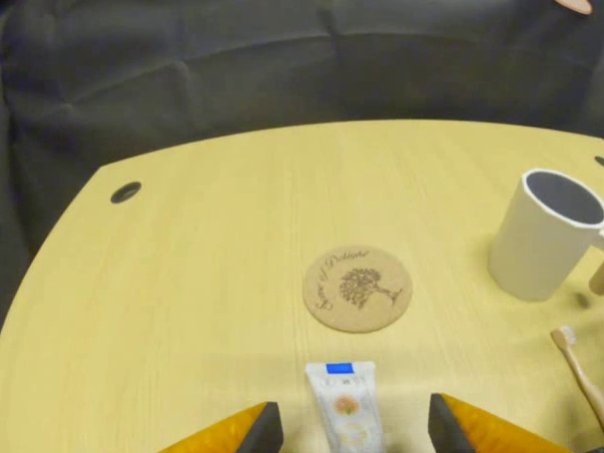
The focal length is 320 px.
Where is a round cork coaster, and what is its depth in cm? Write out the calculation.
Pixel: (358, 288)
Edge pixels: (303, 288), (411, 288)
Apparent size = 411 − 303 = 108 px
Physical size ≈ 9.9 cm
Distance = focal length × physical size / apparent size = 320 × 9.9 / 108 = 29.3 cm
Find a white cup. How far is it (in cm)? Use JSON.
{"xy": [540, 226], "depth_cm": 21.3}
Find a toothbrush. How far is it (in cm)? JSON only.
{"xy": [562, 336], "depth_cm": 23.9}
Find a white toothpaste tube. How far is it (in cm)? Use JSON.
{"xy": [340, 381], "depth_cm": 20.7}
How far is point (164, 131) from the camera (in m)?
0.584
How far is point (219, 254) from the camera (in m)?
0.323
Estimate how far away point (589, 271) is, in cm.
29.5
